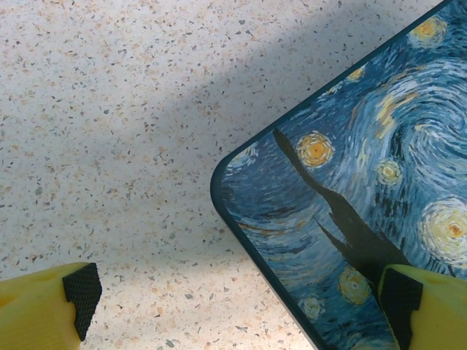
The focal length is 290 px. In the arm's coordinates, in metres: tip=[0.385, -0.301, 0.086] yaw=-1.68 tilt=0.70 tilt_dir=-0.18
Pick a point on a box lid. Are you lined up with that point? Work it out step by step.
Box lid: pixel (365, 182)
Spot straight below the gripper: (230, 261)
Error right in the picture ≈ 0.047 m
Error up in the picture ≈ 0.033 m
Picture right, in the arm's axes = (cos(yaw), sin(yaw)) = (cos(-1.68), sin(-1.68)) = (-0.109, -0.994)
Picture up, in the arm's axes = (-sin(yaw), cos(yaw)) = (0.994, -0.109)
Move = error right * picture right + error up * picture up = 0.047 * (-0.109, -0.994) + 0.033 * (0.994, -0.109) = (0.028, -0.050) m
Goal = tip + move = (0.385, -0.301) + (0.028, -0.050) = (0.413, -0.351) m
Length of the move = sqrt(0.028^2 + (-0.050)^2) = 0.057 m
Lined up (within 0.02 m)? 0.057 >= 0.02, so no
